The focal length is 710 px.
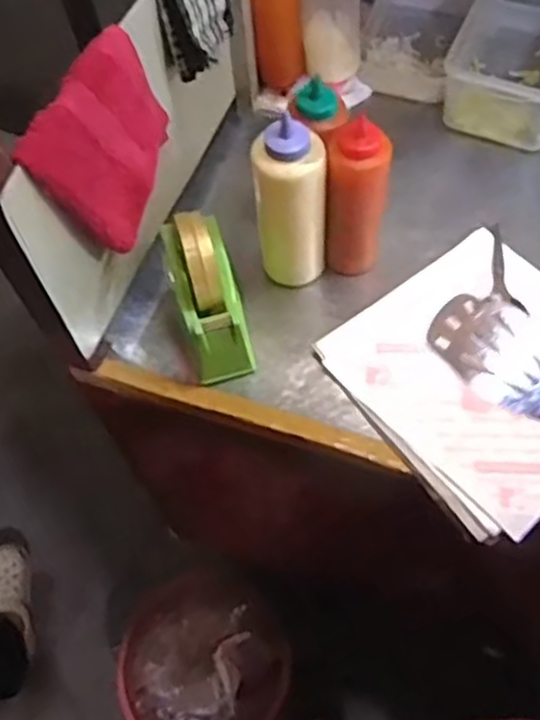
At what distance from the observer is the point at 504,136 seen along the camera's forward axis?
0.849m

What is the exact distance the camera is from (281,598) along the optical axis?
1.408 m

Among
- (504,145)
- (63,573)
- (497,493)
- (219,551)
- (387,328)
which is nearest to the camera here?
(497,493)

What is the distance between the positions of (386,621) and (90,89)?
1146 millimetres

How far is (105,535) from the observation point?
1.739 metres

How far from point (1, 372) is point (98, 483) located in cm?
34.9

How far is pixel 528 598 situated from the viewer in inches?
45.79

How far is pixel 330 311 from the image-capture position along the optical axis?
76.8 cm

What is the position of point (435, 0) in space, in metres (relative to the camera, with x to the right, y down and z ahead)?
(0.234, -0.508, 0.964)

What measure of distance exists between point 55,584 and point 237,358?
120.5 centimetres

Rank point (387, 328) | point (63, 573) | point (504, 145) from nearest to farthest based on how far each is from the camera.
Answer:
point (387, 328) → point (504, 145) → point (63, 573)

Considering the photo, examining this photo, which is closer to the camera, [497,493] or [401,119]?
[497,493]

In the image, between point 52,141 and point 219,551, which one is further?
point 219,551

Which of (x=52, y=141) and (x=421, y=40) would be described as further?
(x=421, y=40)

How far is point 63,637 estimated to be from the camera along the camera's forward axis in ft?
5.360

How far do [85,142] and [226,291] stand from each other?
20.1 cm

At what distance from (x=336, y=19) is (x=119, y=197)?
0.406 m

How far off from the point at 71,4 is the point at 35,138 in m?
0.701

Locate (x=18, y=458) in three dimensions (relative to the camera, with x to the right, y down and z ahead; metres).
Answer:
(-0.581, 0.226, 1.727)

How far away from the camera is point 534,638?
3.971 feet

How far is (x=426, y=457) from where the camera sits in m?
0.675

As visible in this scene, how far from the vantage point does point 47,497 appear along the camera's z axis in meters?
1.746

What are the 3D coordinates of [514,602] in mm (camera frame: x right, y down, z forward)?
(411, 404, 1191)
